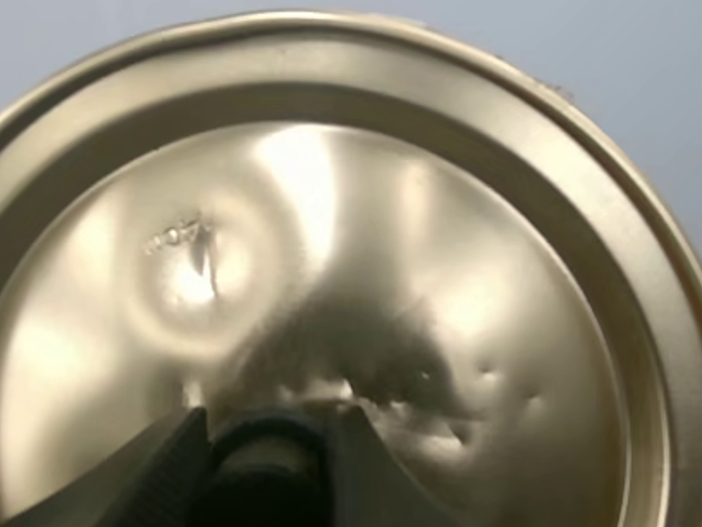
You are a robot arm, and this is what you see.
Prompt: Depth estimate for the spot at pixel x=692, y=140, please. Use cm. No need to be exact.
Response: Approx. 42 cm

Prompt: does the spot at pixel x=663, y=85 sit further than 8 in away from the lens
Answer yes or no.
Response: Yes

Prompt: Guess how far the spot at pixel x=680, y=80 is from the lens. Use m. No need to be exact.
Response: Approx. 0.42 m

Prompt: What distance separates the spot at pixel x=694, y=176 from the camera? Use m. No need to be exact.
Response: Approx. 0.42 m

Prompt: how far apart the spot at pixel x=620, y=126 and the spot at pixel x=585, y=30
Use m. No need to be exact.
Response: Approx. 0.06 m

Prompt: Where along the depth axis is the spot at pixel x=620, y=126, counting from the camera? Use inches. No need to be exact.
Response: Approx. 17 in

